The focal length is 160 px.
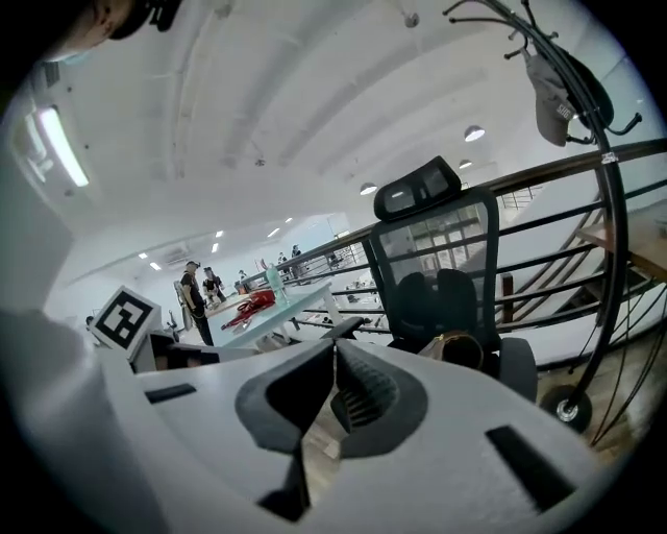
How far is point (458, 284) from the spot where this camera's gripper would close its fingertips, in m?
0.540

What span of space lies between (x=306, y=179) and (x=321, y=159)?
72.3 centimetres

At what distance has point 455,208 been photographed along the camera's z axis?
432 millimetres

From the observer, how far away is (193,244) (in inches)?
168.61

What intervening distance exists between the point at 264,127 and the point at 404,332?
11.812 ft

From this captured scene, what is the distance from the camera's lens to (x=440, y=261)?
49.6 cm

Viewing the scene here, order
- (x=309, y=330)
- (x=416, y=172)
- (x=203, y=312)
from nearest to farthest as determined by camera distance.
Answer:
(x=416, y=172), (x=309, y=330), (x=203, y=312)

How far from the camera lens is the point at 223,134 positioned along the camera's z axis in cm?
189.4

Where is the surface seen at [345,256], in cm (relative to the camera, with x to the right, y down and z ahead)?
(34.3, -21.2, 509.8)

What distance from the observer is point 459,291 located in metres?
0.442

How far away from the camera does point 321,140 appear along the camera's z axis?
3.176 metres

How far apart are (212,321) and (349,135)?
4379mm

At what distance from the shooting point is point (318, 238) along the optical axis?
6.183 meters

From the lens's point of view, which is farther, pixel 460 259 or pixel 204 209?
pixel 204 209

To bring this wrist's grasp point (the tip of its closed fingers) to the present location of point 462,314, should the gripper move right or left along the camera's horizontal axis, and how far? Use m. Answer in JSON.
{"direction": "right", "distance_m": 0.438}

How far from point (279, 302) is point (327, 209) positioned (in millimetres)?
4404

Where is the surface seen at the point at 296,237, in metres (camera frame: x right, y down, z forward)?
(-1.536, -1.007, 6.106)

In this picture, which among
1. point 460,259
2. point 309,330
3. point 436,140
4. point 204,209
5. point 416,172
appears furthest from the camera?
point 436,140

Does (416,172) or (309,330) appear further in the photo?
(309,330)

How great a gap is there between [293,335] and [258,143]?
3.563 m

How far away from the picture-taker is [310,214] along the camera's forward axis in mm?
4458

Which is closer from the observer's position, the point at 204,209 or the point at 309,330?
the point at 309,330

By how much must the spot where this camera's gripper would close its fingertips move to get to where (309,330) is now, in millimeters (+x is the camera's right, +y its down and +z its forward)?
(-316, 789, 1740)

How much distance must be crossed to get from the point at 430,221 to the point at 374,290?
0.633m

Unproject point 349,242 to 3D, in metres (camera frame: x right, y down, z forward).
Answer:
(0.096, -0.131, 1.017)

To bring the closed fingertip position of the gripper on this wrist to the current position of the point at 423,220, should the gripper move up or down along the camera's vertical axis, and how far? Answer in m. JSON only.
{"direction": "up", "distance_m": 0.211}

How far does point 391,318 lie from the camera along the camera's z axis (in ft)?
2.220
